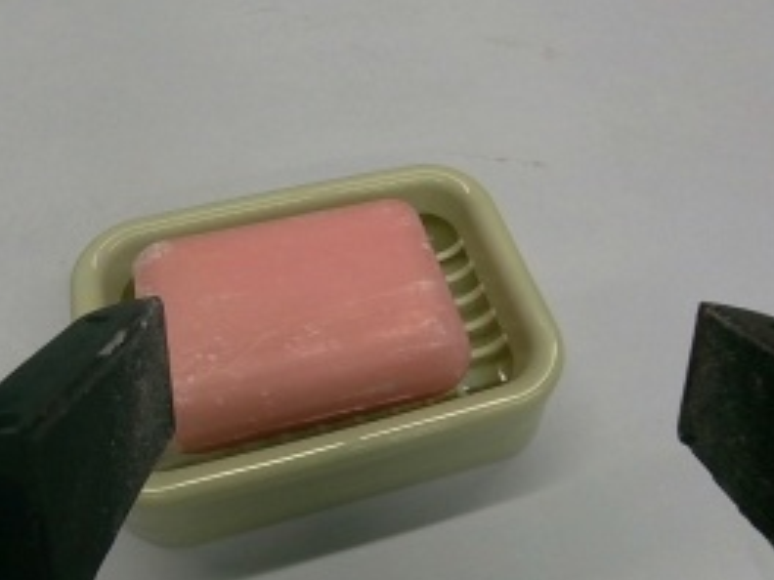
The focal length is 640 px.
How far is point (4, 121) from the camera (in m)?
0.246
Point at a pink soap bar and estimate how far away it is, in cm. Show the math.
Position in the image: (315, 326)
Edges: (278, 219), (327, 419)
Size in pixels = √((327 − 278)² + (419 − 219)²) = 206 px
Actual size ≈ 5.2 cm
Distance from the camera = focal length × actual size / size in pixels = 640 × 5.2 / 206 = 16.2 cm
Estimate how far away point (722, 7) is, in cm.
30.3
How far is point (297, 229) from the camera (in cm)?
16.3
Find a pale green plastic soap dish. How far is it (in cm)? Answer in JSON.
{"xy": [209, 496], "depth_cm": 14.3}
